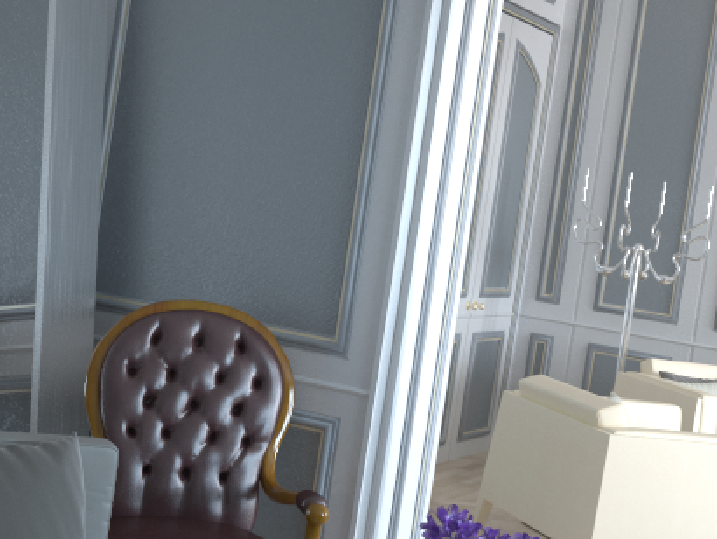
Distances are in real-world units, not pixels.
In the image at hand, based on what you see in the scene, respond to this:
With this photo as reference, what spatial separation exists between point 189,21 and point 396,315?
967 mm

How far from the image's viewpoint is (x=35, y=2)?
12.6 feet

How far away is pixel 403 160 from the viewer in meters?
3.81

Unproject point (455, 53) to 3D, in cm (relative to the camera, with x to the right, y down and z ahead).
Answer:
(24, -53, 382)

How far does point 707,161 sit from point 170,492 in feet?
13.6

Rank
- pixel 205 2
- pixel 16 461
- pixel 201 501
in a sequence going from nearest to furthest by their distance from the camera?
pixel 16 461 < pixel 201 501 < pixel 205 2

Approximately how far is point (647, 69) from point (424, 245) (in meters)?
3.75

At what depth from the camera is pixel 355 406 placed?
152 inches

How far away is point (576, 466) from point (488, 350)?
2501 millimetres

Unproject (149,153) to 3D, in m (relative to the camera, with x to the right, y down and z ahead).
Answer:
(-0.55, -0.31, 4.13)

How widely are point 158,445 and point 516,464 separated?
177 cm

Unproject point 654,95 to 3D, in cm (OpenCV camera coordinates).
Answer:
(140, -82, 724)

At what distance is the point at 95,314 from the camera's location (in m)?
4.20

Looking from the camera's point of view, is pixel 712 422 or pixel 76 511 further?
pixel 712 422

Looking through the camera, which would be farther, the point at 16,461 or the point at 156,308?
the point at 156,308

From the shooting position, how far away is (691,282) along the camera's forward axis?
715 centimetres

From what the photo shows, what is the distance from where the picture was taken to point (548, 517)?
4.87 metres

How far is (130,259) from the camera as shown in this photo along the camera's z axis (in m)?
4.15

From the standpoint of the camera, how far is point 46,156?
390 centimetres

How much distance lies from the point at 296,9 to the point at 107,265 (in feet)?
2.82

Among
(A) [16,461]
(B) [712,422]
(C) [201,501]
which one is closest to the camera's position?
(A) [16,461]

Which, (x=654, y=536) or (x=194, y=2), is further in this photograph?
(x=654, y=536)

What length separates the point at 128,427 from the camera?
3.71 meters
